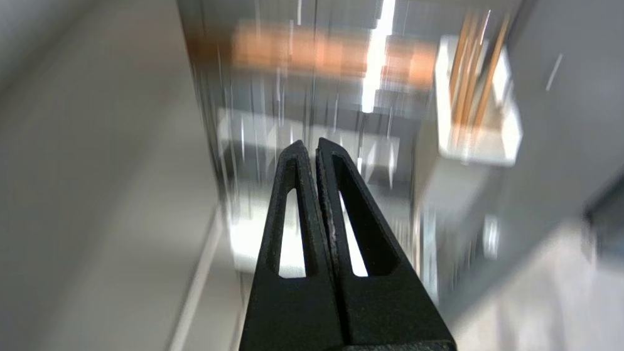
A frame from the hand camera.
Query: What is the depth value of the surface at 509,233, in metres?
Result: Its depth is about 0.569 metres.
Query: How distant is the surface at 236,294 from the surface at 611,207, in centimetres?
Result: My estimate is 83.1 centimetres.
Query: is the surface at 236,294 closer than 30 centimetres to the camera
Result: No.
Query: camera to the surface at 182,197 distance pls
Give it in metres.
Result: Looks like 0.394 metres.
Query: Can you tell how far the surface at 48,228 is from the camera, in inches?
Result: I'd estimate 7.9 inches.
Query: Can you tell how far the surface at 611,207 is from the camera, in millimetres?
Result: Roughly 940 millimetres from the viewpoint.
